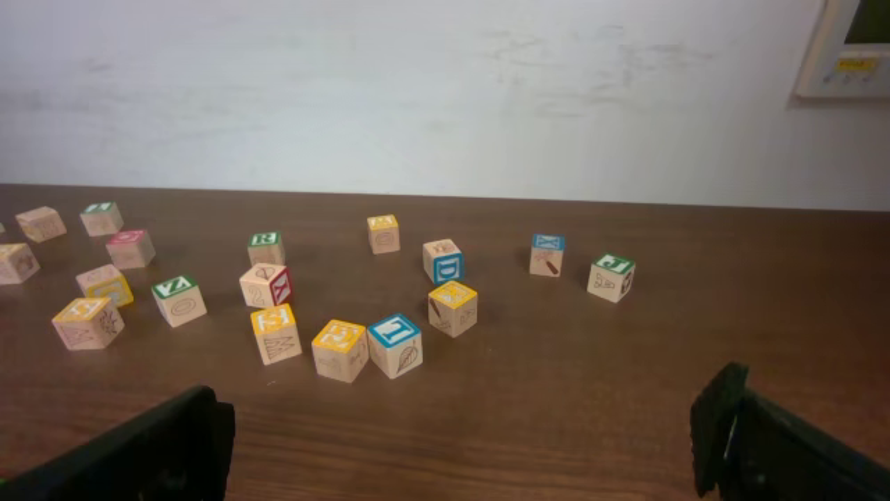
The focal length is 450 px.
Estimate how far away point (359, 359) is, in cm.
33.8
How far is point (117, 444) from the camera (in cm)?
6.5
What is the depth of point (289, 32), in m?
0.560
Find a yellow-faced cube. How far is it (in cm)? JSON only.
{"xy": [88, 324], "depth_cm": 35.9}
